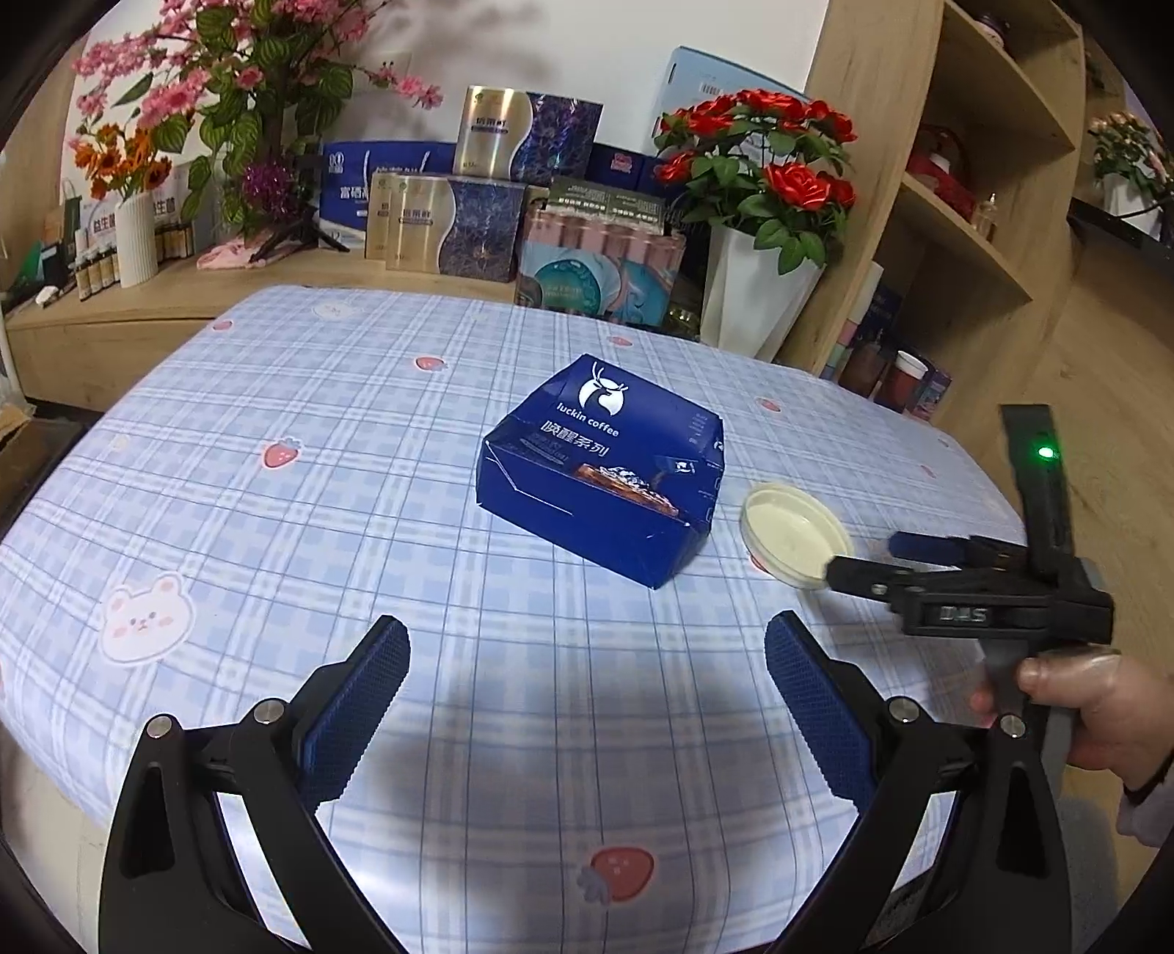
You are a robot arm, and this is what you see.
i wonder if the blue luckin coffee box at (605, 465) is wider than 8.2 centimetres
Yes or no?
Yes
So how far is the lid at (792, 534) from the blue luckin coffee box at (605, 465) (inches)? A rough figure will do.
Roughly 6 inches.
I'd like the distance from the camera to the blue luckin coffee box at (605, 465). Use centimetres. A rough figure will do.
Approximately 28 centimetres.
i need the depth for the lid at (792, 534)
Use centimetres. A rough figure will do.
I'd estimate 30 centimetres.
